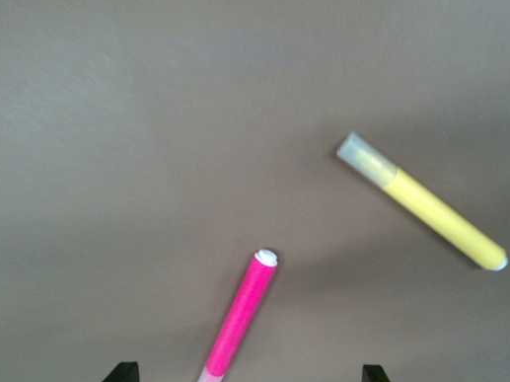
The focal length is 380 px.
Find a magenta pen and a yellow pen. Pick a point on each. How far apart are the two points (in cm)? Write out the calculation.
Magenta pen: at (262, 266), depth: about 24.6 cm
Yellow pen: at (354, 152), depth: about 22.7 cm
Offset in the image plane: about 8.8 cm
Depth offset = 24.6 - 22.7 = 1.9 cm
Straight-line distance = sqrt(offset in the image plane^2 + depth offset^2) = sqrt(8.8^2 + 1.9^2) = 9.0 cm
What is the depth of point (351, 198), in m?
0.243
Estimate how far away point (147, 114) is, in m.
0.226
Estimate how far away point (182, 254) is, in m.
0.254
